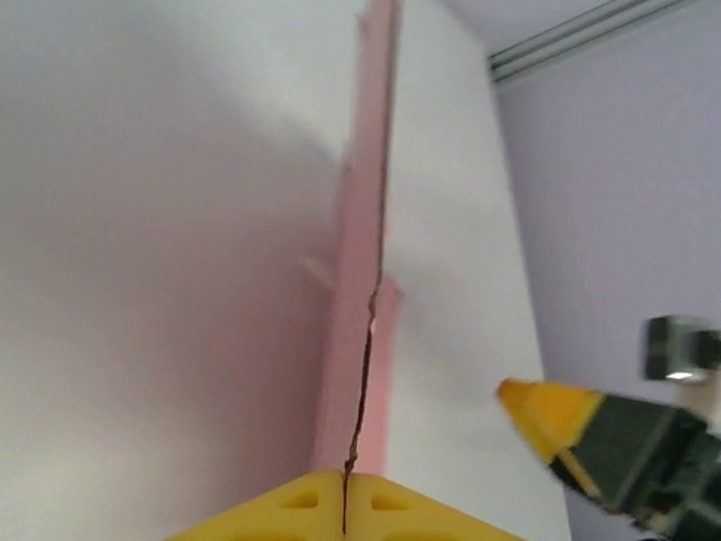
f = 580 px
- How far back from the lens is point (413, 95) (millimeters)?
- 564 millimeters.
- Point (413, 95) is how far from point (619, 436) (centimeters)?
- Roughly 38.2 centimeters in a straight line.
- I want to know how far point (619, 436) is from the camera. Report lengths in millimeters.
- It's 290 millimeters away.
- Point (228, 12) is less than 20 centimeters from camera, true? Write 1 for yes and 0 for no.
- 0
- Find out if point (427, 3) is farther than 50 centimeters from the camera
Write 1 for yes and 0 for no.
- 1
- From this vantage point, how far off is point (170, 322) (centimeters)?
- Roughly 27.4 centimeters from the viewpoint.
